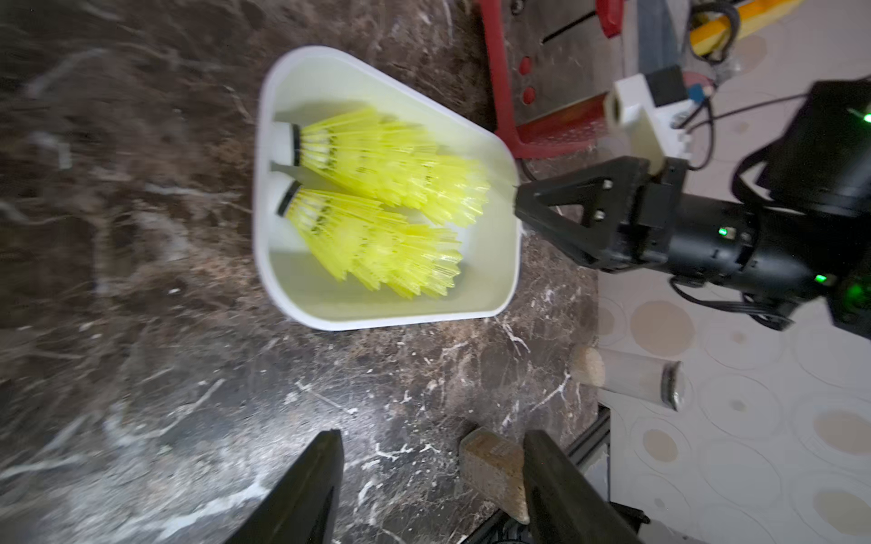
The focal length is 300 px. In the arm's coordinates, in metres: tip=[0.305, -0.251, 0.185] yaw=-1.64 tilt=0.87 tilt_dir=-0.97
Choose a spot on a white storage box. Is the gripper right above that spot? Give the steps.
White storage box: pixel (319, 84)
Spot straight below the gripper: (269, 350)
Error right in the image ≈ 0.015 m
Error up in the image ≈ 0.168 m
Image right, in the arm's axes = (cos(yaw), sin(yaw)) = (cos(-1.64), sin(-1.64)) = (-0.069, -0.998)
Image up, in the arm's axes = (-sin(yaw), cos(yaw)) = (0.998, -0.069)
Move = error right × image right + error up × image up = 0.015 × (-0.069, -0.998) + 0.168 × (0.998, -0.069) = (0.167, -0.027) m
Goal = tip + move = (0.305, -0.251) + (0.167, -0.027) = (0.472, -0.278) m
Distance to move = √(0.167² + (-0.027)²) = 0.169 m
Lined up (within 0.02 m)? 0.169 ≥ 0.02, so no
